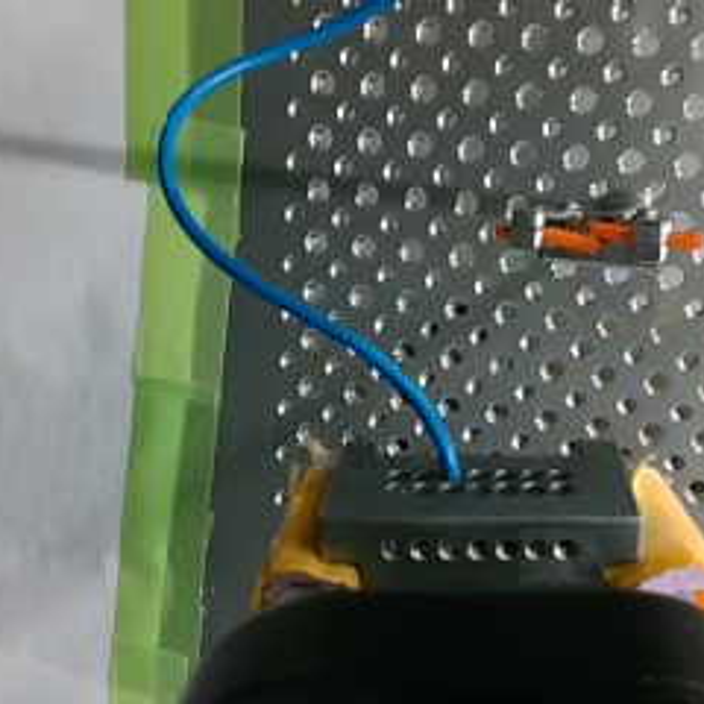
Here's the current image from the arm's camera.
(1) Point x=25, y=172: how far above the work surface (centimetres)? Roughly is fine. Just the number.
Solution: 0
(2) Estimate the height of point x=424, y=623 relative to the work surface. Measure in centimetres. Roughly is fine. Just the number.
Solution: 27
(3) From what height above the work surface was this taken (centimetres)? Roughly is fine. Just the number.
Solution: 34
